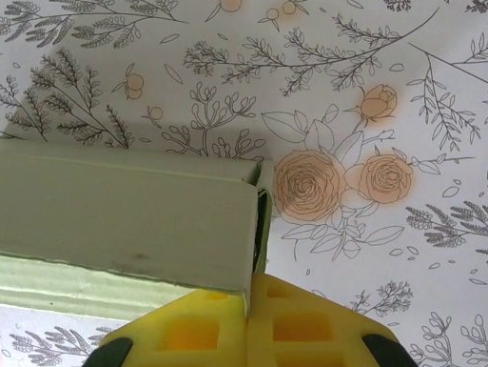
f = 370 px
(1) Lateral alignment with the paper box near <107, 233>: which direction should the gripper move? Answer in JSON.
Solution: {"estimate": "left"}
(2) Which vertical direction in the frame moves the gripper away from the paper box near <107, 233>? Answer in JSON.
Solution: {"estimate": "down"}
